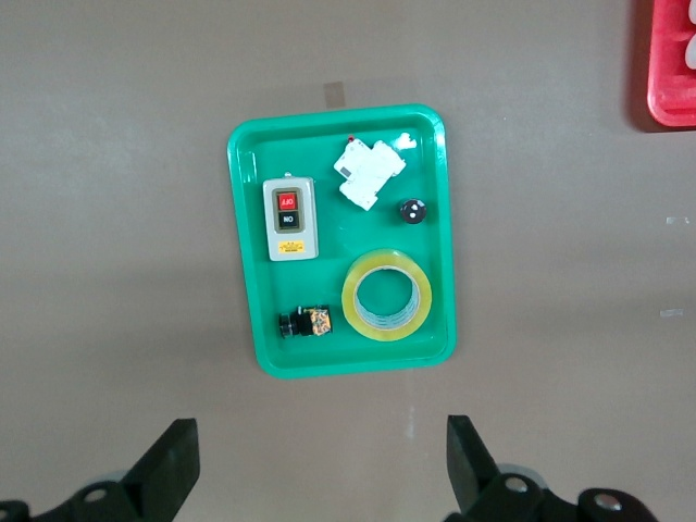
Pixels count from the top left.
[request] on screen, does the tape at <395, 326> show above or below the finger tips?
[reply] Above.
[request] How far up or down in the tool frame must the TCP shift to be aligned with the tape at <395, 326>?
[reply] 48 millimetres down.
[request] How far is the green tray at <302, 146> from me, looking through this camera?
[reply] 530 millimetres.
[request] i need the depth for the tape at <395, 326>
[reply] 535 millimetres.
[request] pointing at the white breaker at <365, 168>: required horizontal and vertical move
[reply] 27 millimetres right, 148 millimetres up.
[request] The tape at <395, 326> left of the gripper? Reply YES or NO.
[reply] NO.
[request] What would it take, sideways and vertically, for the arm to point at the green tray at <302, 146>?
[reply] 52 millimetres left, 180 millimetres up.
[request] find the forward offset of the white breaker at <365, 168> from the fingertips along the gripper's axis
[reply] 355 millimetres.
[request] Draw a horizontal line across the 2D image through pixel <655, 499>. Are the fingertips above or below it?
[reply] Above.
